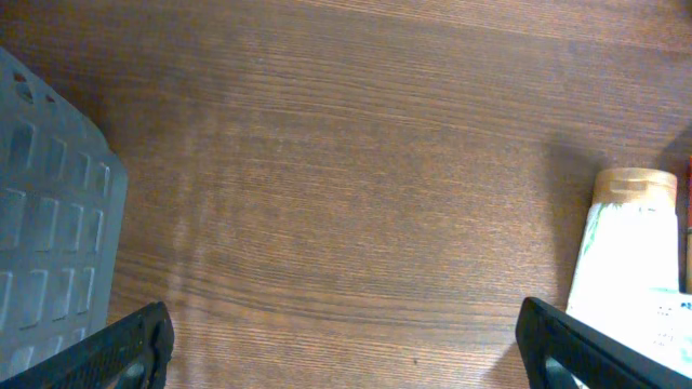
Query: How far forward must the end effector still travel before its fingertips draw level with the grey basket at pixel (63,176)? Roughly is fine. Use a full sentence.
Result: Counting only the direction the gripper points, the grey basket at pixel (63,176) is ahead of the jaw tips by 0.11 metres.
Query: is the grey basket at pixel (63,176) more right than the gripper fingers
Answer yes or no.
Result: No
